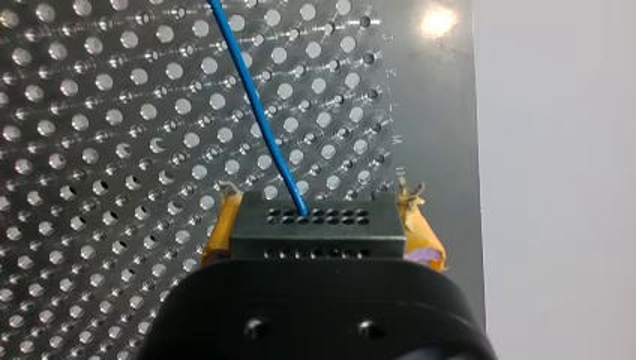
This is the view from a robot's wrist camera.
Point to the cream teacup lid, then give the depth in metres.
The camera can't see the cream teacup lid from here.

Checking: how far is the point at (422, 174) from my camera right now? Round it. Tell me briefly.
Close to 0.32 metres.

